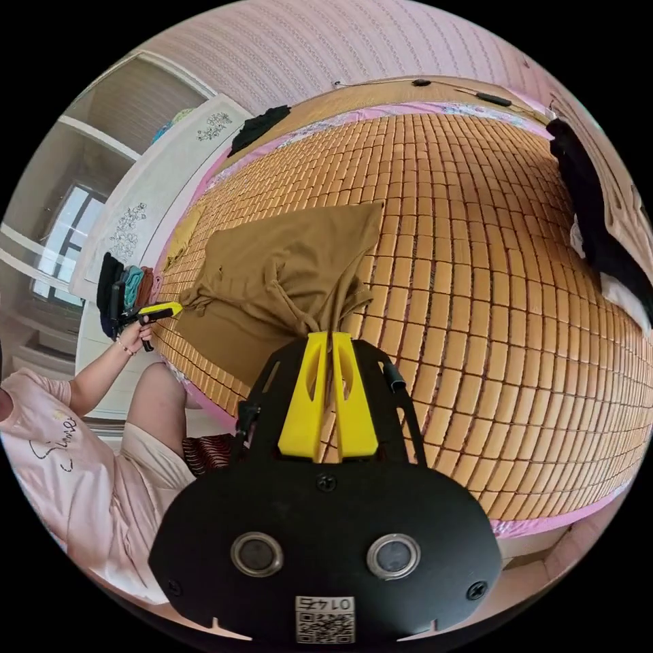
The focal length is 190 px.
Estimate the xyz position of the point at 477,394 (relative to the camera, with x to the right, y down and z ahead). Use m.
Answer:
(0.138, 0.055, 0.139)

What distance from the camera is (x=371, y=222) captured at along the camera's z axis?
0.710ft

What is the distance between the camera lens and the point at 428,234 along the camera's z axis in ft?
0.618

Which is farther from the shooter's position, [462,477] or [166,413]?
[166,413]

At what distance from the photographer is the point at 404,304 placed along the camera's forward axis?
186 millimetres

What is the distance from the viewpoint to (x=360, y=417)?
2.68 inches

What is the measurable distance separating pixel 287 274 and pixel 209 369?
21.9cm

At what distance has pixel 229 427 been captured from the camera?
262 millimetres

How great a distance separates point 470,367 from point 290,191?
0.442m

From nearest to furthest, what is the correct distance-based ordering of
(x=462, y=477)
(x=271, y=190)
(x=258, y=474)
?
(x=258, y=474) → (x=462, y=477) → (x=271, y=190)

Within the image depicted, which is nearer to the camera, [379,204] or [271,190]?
[379,204]

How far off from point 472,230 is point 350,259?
6.11 inches

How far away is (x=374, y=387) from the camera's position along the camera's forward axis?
0.080m

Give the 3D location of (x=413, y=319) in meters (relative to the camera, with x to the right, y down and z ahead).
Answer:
(0.086, -0.015, 0.180)

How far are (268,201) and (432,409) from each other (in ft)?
1.581

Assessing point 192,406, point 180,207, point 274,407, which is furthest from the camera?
point 180,207

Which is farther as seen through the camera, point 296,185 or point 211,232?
point 211,232

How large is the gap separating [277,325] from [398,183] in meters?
0.273

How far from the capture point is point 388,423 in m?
0.065

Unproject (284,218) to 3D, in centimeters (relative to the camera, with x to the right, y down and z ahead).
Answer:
(-7.5, -20.0, 29.0)

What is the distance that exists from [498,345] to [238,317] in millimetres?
337

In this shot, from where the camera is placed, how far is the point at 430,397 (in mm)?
158

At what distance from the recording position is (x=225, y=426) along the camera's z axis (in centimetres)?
26.8
